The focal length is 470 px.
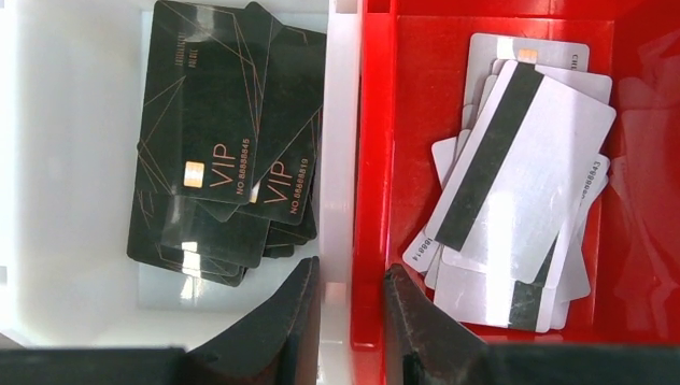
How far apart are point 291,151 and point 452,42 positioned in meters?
0.085

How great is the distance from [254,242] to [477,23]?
0.447 ft

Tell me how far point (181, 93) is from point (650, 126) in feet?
0.615

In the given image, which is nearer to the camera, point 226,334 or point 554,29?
point 226,334

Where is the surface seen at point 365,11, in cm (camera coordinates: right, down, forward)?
(0.8, -5.3, 13.9)

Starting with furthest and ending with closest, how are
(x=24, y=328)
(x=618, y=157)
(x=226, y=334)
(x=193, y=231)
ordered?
(x=193, y=231) → (x=618, y=157) → (x=24, y=328) → (x=226, y=334)

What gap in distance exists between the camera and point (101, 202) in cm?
19.5

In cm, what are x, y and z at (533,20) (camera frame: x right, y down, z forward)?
(8.4, -7.4, 20.0)

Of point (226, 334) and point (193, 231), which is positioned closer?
point (226, 334)

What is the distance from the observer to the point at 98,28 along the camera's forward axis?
0.626 feet

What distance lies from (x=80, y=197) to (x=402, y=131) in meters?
0.134

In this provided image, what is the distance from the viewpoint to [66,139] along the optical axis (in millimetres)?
177

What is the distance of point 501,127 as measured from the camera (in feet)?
0.629

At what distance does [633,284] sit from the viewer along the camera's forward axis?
170mm

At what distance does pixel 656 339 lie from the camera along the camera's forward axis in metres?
0.156

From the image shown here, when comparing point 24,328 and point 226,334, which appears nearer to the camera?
point 226,334

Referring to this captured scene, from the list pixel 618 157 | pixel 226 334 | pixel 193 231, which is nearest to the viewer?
pixel 226 334

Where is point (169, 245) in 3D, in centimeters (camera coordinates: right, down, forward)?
(-7.5, 2.4, 20.8)

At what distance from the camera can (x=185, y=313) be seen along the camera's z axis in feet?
0.714

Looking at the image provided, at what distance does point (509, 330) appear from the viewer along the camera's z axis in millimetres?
188

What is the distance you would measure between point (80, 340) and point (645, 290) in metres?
0.216

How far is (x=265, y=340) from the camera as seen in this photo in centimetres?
8.4

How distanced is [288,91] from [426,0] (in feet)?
0.223
